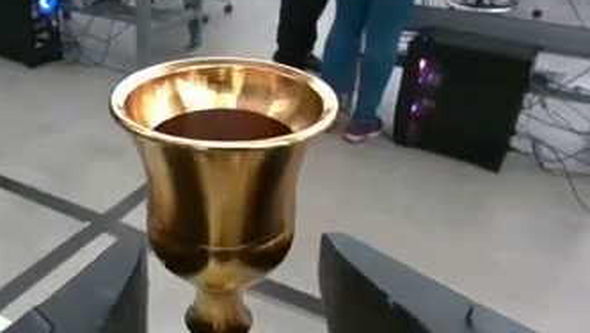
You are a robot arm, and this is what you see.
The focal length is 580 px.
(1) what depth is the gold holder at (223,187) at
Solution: 3.1 inches
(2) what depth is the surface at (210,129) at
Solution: 3.7 inches
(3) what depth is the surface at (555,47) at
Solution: 97.7 inches
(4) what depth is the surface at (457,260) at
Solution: 78.1 inches
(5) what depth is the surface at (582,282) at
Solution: 76.9 inches
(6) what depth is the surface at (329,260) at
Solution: 4.1 inches
